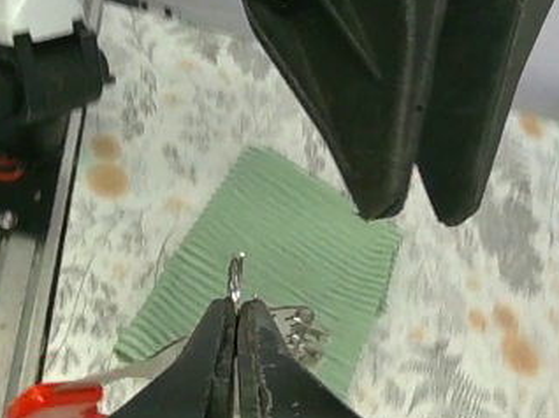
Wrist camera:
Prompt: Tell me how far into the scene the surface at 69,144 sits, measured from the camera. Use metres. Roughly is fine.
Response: 0.65

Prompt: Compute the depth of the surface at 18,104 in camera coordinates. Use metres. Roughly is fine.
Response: 0.53

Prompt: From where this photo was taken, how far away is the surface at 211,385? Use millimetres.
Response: 94

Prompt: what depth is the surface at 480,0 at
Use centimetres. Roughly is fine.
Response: 20

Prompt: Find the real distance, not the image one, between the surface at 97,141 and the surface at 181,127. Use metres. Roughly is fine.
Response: 0.09

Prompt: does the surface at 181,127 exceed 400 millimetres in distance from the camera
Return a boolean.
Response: true

